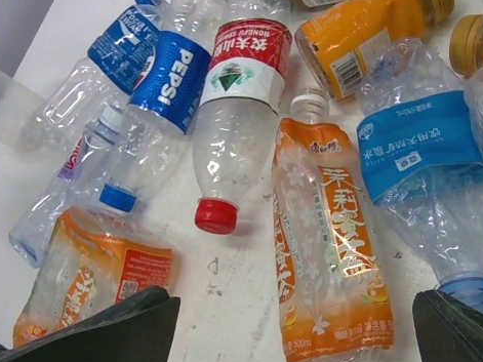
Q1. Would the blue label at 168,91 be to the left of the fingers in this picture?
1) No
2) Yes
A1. 2)

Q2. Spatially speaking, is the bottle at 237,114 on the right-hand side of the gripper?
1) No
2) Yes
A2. 1)

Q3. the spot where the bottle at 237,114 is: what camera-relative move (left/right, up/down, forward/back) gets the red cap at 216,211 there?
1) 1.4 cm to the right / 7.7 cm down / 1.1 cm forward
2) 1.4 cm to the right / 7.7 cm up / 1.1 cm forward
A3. 2)

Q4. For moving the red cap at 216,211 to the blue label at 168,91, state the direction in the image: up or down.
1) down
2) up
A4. 2)

